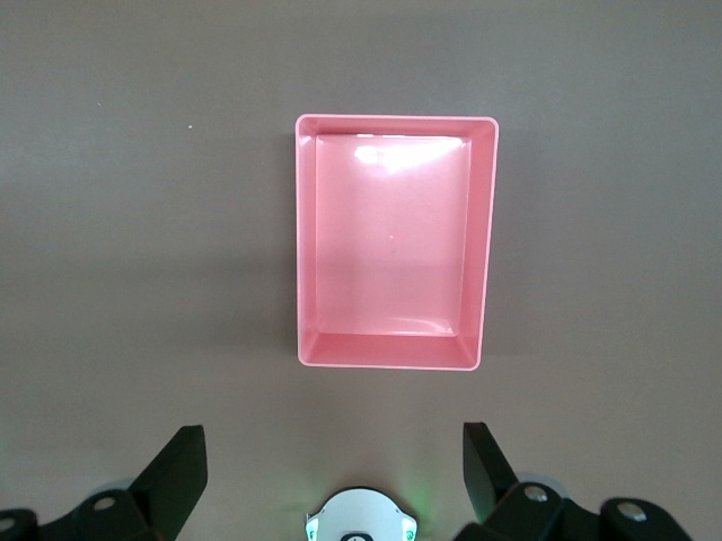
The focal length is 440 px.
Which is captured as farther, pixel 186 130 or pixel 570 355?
pixel 570 355

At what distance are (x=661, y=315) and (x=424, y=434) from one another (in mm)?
407

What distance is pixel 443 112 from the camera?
0.602 metres

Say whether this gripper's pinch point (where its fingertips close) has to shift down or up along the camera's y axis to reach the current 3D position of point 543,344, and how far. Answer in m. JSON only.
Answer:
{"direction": "down", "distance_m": 0.051}

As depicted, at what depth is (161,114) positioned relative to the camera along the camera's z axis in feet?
2.017

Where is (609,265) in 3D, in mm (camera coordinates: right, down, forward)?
(362, -10, 639)

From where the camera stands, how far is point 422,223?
2.085 ft

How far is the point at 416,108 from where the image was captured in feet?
1.974

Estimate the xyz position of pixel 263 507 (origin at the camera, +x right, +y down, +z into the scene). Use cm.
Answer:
(-17.3, 40.8, 75.0)

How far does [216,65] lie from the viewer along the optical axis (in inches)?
23.57

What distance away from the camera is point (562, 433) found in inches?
27.58

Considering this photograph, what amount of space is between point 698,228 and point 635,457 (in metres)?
0.377

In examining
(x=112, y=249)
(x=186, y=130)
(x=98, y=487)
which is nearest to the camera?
(x=186, y=130)

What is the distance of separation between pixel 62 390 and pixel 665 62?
1.027m

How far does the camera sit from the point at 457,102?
0.598m

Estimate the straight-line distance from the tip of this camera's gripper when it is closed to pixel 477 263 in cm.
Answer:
45.2

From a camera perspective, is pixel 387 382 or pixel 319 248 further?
pixel 387 382

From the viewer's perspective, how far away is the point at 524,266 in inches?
25.34

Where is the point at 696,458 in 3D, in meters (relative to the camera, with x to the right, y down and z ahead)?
(0.540, 0.302, 0.702)

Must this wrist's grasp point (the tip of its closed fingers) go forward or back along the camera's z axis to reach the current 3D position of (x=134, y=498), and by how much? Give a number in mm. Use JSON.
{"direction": "back", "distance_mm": 52}

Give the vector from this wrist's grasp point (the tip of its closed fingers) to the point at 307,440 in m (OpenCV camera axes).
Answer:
(-0.082, 0.217, 0.554)

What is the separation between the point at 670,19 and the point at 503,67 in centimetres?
21.9

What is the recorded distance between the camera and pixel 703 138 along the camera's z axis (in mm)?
596

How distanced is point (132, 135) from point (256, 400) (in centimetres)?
44.2

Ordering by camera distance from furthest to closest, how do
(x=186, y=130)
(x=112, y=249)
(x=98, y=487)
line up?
1. (x=98, y=487)
2. (x=112, y=249)
3. (x=186, y=130)

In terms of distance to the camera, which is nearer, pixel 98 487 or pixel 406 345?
pixel 406 345

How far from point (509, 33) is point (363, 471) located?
69.8cm
